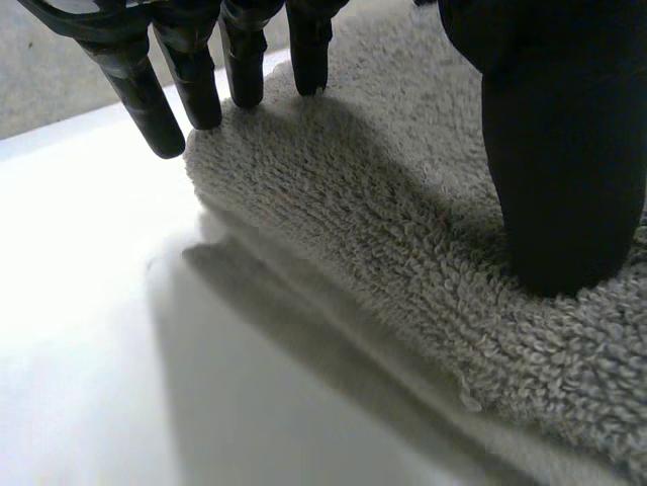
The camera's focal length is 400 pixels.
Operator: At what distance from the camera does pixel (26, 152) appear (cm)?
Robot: 51.6 cm
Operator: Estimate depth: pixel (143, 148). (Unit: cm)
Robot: 47.3 cm
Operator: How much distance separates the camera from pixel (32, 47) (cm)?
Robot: 53.3 cm
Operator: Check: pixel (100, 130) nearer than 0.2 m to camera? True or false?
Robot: false
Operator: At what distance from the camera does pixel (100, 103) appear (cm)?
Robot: 59.4 cm
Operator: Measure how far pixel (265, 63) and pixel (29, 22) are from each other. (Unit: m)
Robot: 0.317 m
